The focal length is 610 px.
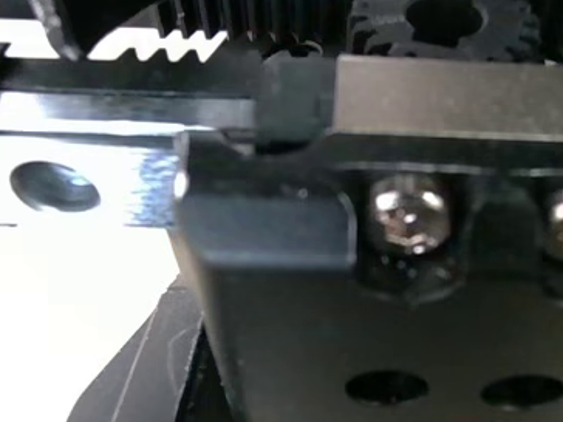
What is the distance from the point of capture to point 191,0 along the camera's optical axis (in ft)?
0.219

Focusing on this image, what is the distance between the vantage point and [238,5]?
0.067m

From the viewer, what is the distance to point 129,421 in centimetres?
6.1

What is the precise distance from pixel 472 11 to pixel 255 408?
42mm

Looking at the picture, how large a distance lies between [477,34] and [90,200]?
0.038 m

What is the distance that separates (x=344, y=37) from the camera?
68 mm

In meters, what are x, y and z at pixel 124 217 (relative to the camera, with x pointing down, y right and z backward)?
(0.001, -0.013, -0.054)

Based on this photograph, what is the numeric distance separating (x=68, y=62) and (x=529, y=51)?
0.040 meters

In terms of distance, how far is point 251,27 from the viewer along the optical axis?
0.068 meters

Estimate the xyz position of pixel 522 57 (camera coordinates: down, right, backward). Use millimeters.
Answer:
(-14, 21, -52)

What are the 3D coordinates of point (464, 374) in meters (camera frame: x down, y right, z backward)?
(0.013, 0.015, -0.048)

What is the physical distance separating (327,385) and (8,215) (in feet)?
0.105

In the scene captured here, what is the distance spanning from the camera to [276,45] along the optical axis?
0.069 m

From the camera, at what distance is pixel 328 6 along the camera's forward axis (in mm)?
65

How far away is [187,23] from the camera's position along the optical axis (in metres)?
0.069

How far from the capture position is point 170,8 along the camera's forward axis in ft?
0.221
